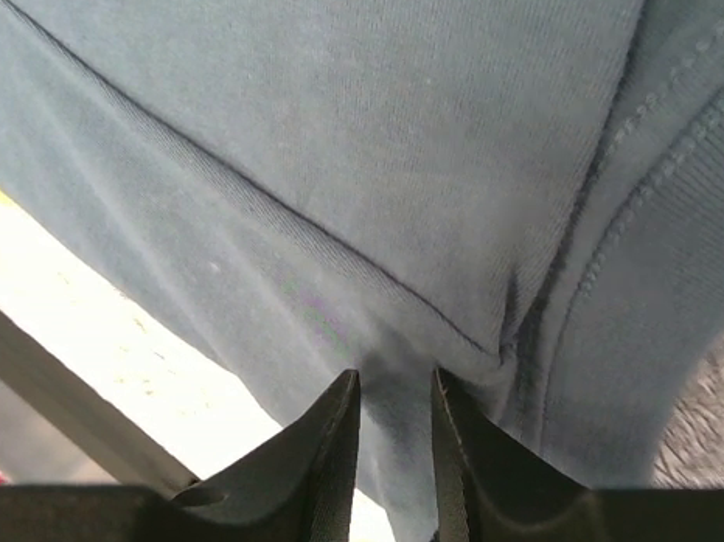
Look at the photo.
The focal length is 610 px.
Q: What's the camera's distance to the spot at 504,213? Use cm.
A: The camera is separated from the spot at 504,213 by 10.5 centimeters.
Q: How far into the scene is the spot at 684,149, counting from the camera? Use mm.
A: The range from the camera to the spot at 684,149 is 82 millimeters.
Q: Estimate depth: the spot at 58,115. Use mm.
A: The range from the camera to the spot at 58,115 is 178 millimeters.
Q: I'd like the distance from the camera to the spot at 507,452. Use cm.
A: Along the camera's viewing axis, the spot at 507,452 is 9.0 centimeters out.
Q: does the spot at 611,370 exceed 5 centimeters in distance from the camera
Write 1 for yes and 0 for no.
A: 1
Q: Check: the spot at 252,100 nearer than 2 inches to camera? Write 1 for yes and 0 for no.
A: 0
